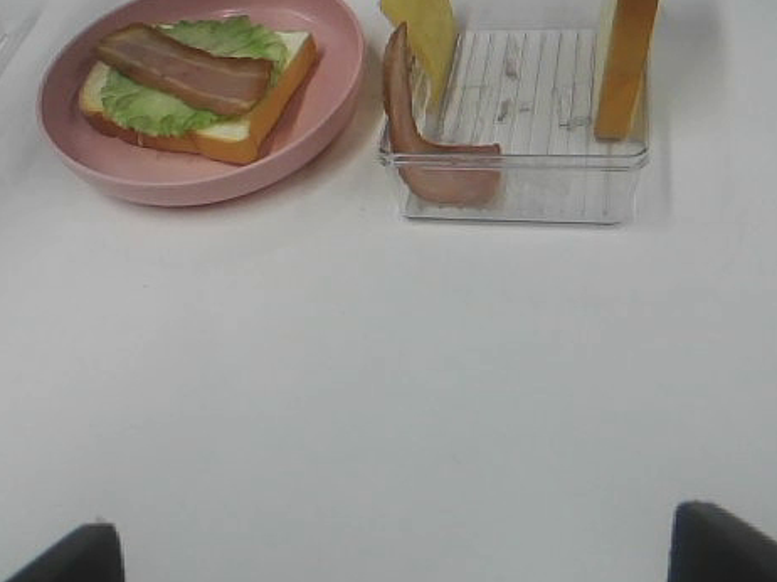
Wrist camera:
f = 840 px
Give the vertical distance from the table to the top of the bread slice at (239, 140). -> 0.028 metres
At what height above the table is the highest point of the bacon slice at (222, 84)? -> 0.034 metres
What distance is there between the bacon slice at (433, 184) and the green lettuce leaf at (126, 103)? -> 0.200 metres
